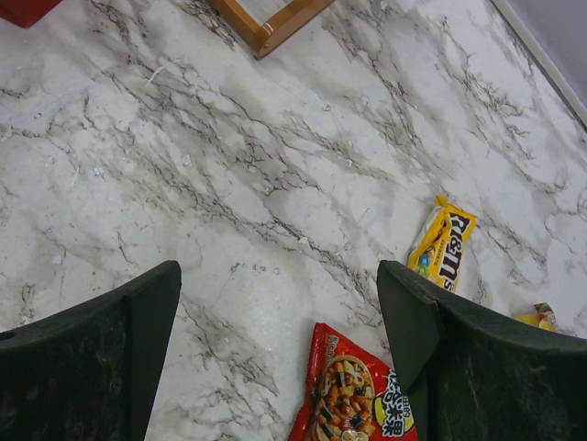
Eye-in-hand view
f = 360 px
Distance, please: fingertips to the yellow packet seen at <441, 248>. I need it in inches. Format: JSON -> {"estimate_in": 9.4}
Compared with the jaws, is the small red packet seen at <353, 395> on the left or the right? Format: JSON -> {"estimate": "right"}
